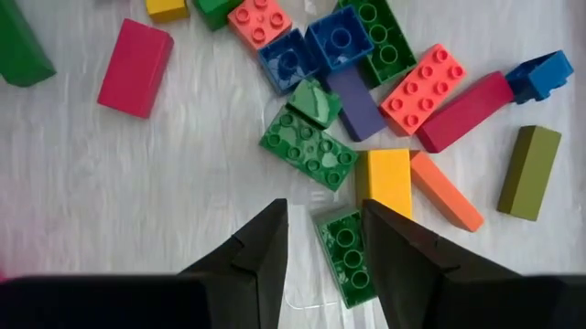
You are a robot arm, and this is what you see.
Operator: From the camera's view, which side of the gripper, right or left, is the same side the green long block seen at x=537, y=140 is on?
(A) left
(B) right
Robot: B
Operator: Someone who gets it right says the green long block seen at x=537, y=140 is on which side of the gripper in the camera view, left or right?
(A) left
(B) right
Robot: B
